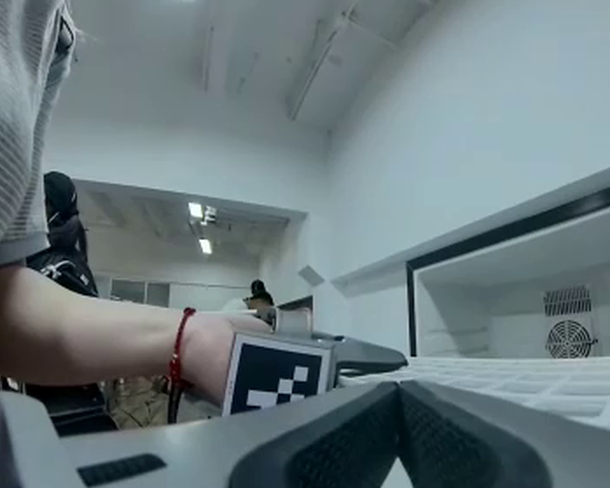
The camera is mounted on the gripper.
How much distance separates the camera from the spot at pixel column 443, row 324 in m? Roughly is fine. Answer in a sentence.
From where the picture was taken, the spot at pixel column 443, row 324 is about 0.4 metres away.
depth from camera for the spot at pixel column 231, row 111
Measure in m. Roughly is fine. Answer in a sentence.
In this image, the depth of the spot at pixel column 231, row 111 is roughly 2.7 metres.
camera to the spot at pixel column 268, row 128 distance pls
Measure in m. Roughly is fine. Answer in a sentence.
The distance between the camera and the spot at pixel column 268, row 128 comes out to 2.7 metres.
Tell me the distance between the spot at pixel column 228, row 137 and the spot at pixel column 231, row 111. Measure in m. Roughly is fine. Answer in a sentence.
Taking depth into account, the spot at pixel column 228, row 137 and the spot at pixel column 231, row 111 are 0.3 metres apart.
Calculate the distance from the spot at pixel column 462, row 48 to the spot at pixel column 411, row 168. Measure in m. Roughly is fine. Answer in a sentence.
The 3D distance between the spot at pixel column 462, row 48 and the spot at pixel column 411, row 168 comes to 0.7 metres.
